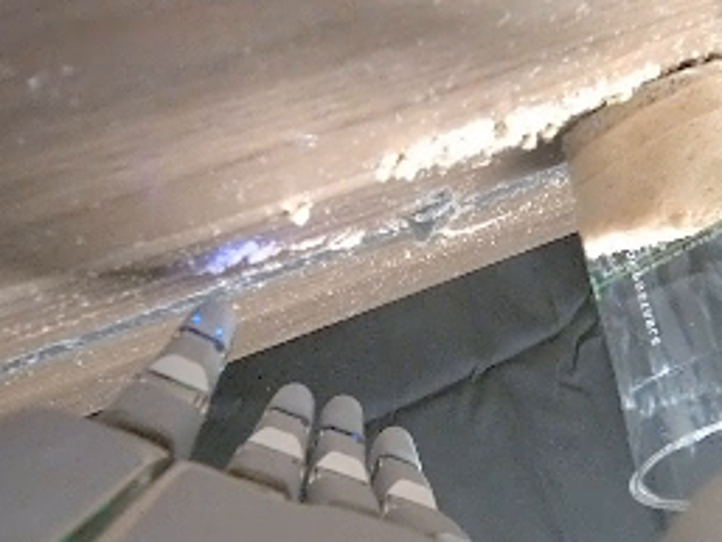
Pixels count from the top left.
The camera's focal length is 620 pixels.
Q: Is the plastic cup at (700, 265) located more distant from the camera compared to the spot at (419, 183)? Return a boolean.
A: false
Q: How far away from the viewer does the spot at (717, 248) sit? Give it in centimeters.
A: 18.6 cm
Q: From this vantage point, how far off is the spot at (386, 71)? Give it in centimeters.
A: 13.1 cm
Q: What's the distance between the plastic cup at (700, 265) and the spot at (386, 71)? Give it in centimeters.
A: 12.1 cm
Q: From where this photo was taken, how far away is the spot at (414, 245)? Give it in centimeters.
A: 32.8 cm
